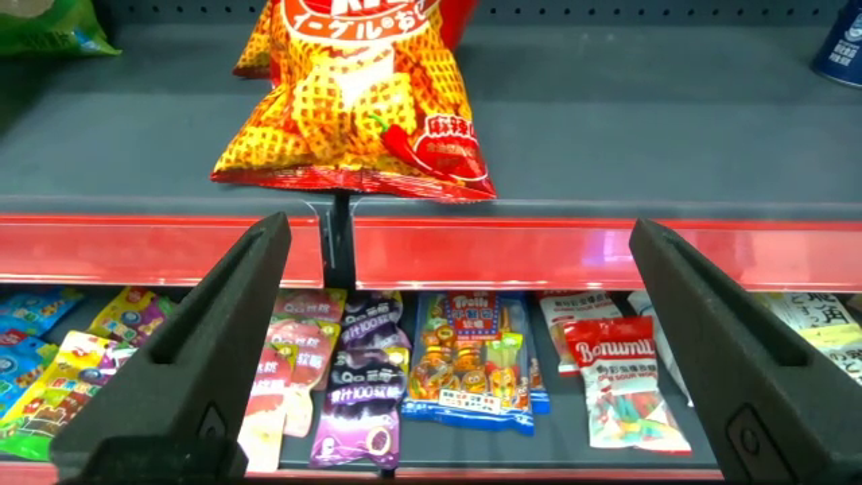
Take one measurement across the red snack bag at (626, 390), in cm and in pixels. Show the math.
Physical size ≈ 17.5 cm
Opposite edges: (610, 319), (640, 448)
Size in pixels = √((640 − 610)² + (448 − 319)²) = 132 px
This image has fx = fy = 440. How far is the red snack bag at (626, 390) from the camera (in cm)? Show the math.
Depth = focal length × physical size / size in pixels = 440 × 17.5 / 132 = 58.3 cm
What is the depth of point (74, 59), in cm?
37.3
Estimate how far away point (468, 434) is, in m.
0.566
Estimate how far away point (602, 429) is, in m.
0.574
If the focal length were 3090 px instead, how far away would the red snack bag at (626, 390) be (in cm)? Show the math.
Depth = focal length × physical size / size in pixels = 3090 × 17.5 / 132 = 409.7 cm
